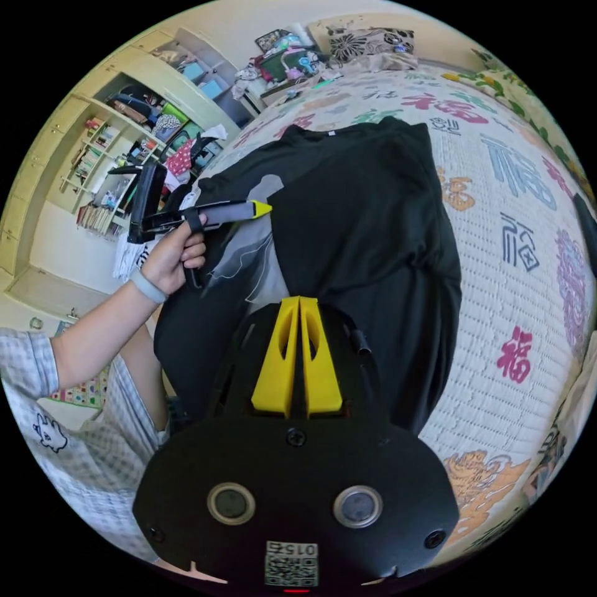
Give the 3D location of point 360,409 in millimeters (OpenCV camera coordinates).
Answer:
(24, 39, 55)

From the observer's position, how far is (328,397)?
2.38 inches

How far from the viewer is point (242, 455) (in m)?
0.038

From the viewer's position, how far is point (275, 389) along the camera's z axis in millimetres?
63

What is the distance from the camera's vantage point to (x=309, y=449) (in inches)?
1.60

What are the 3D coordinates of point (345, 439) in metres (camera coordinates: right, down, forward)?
(0.015, 0.042, 0.042)

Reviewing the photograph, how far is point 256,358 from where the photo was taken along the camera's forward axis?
7.6 cm

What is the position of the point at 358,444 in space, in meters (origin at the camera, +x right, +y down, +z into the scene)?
(0.019, 0.043, 0.041)

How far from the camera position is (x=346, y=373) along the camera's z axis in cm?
6.9

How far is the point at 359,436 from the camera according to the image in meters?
0.043

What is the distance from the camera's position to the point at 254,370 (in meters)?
0.071

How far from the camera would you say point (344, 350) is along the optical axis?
8.0cm
